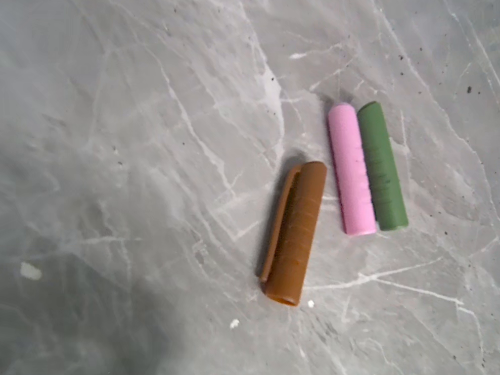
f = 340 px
Suppose the pink cap at pixel x=345, y=127 gets flicked horizontally so it crosses the whole picture before leaving. Does it go right or left?
left

Suppose the photo is turned upside down. Does the pink cap at pixel x=345, y=127 end up nearer the top than the brown cap at pixel x=298, y=212?
no

